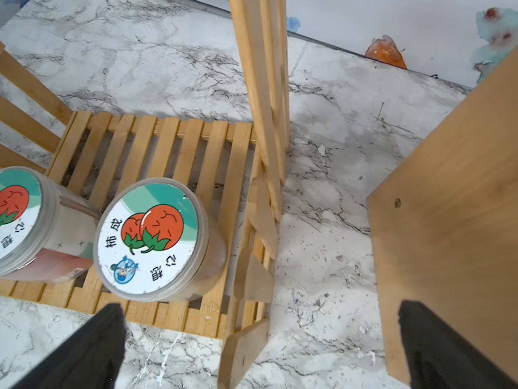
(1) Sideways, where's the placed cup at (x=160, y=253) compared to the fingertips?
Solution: Probably 6.8 cm to the left.
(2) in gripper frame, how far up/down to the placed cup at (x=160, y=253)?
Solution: It's 5.9 cm down in the gripper's frame.
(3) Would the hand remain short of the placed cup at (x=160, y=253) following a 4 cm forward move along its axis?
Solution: yes
